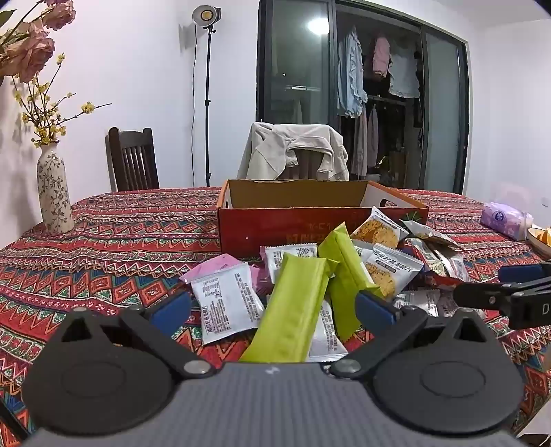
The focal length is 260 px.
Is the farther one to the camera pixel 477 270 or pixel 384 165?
pixel 384 165

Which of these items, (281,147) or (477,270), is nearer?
(477,270)

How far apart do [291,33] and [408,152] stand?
2.734 m

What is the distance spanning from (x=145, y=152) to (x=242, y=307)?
1139mm

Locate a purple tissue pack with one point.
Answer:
(506,220)

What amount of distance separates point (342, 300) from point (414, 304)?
72 millimetres

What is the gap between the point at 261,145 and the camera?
125.9 cm

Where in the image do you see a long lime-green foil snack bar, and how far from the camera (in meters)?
[292, 309], 0.187 meters

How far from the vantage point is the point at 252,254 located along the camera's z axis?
348mm

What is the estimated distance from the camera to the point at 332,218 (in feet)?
1.118

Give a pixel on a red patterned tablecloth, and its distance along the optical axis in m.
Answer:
(120, 241), 0.388 m

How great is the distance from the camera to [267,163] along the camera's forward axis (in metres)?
1.267

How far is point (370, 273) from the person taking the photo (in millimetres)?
242

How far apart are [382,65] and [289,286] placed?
297.9cm

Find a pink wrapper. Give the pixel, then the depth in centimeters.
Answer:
(213, 268), 28.1 centimeters

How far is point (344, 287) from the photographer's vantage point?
0.223 metres

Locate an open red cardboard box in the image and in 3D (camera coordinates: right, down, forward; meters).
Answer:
(275, 227), at (0.003, -0.002, 0.336)

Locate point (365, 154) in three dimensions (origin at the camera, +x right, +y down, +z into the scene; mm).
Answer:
(1223, -992, 3159)

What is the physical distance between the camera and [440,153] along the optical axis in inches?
88.15

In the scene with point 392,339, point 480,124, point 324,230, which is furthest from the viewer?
point 480,124

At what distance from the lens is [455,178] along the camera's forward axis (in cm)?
234.3

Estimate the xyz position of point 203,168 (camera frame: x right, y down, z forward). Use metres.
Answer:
(-0.532, -0.457, 1.862)
